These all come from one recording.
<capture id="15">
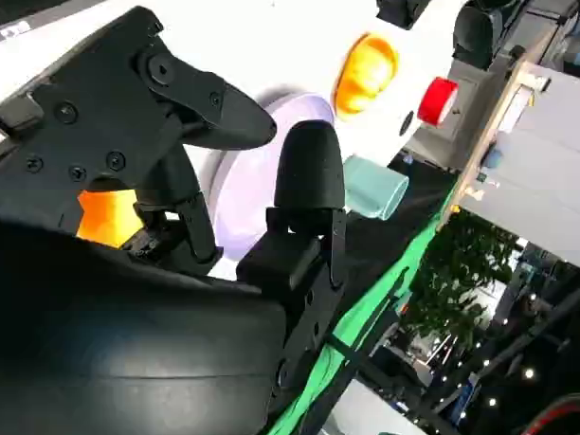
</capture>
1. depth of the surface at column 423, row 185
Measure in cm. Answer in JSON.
{"answer_cm": 117}
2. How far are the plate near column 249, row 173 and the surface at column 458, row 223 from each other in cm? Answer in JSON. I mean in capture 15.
{"answer_cm": 344}
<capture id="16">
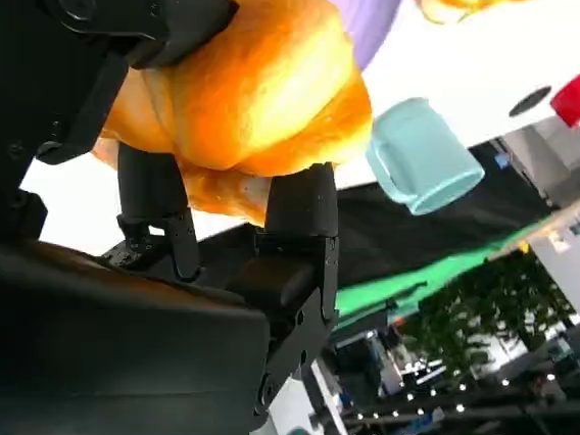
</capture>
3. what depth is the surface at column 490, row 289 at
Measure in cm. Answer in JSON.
{"answer_cm": 327}
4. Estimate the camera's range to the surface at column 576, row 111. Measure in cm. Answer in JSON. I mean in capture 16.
{"answer_cm": 55}
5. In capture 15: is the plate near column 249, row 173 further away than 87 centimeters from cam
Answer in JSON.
{"answer": false}
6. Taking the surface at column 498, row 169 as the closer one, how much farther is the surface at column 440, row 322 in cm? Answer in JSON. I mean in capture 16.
{"answer_cm": 241}
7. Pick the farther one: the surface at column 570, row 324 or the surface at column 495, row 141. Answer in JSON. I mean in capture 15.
{"answer": "surface at column 570, row 324"}
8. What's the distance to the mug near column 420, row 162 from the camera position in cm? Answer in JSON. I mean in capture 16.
{"answer_cm": 37}
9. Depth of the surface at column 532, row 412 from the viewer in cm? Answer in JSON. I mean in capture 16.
{"answer_cm": 384}
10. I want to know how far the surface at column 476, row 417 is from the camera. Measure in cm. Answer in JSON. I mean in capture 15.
{"answer_cm": 419}
